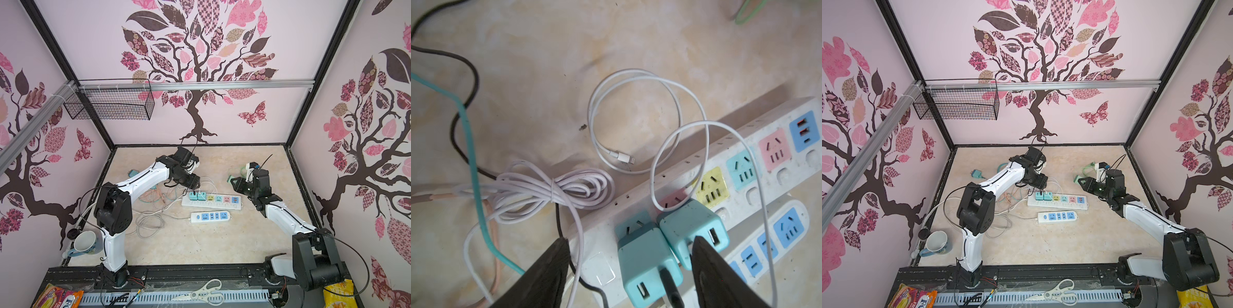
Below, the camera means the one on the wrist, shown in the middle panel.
In the real world, how wide is the teal adapter at column 646, row 259, in cm? Reply in plain English.
Answer:
Measured across, the teal adapter at column 646, row 259 comes to 4.0 cm.
How far does the teal adapter at column 646, row 259 lie from the point of view of this shot, in cm? Reply in plain English.
Answer:
By my estimate, the teal adapter at column 646, row 259 is 12.7 cm from the camera.
